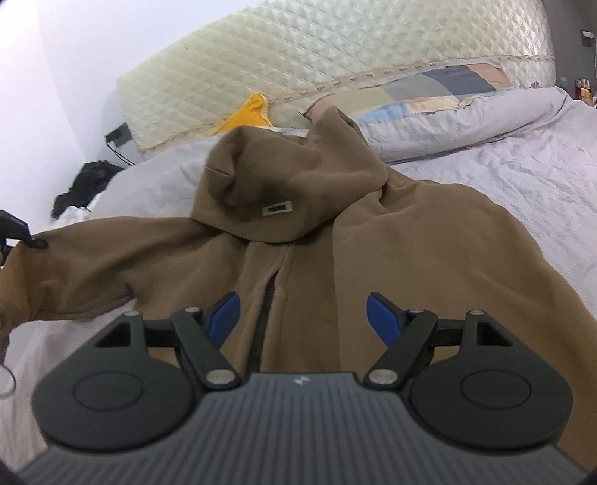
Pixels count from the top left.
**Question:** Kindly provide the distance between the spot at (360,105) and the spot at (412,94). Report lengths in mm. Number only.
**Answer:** 147

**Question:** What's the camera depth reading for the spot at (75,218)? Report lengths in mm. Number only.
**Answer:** 803

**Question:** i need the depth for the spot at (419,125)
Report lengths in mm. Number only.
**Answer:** 458

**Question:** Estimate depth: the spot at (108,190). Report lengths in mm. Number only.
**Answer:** 758

